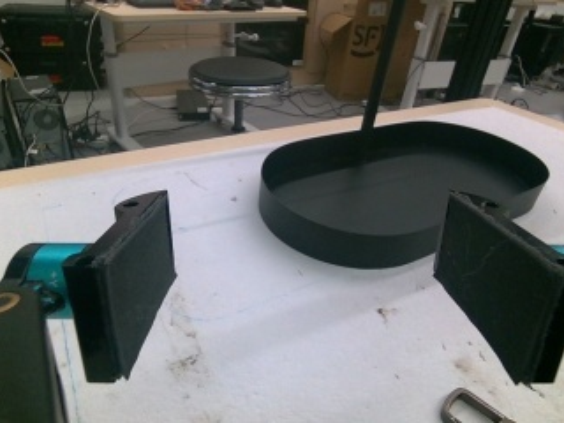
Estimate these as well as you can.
How far away does the spot at (106, 16) sit from the point where this was shot? Answer in millimetres. Format: JSON
=> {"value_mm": 1375}
How far away does the spot at (261, 81) sit from the point where this was shot? Answer in millimetres. Format: JSON
=> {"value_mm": 1107}
How far away does the spot at (90, 73) sit from the point where this was shot? Answer in millimetres. Format: JSON
=> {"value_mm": 2267}
How far away does the spot at (205, 367) sit from the point where this was shot? Answer in millimetres. Format: JSON
=> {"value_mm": 190}
How far away does the spot at (168, 182) sit from the point where this was shot? Answer in millimetres. Format: JSON
=> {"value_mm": 343}
How far away does the spot at (53, 150) sit from the point where this was shot? Answer in millimetres. Format: JSON
=> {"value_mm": 1443}
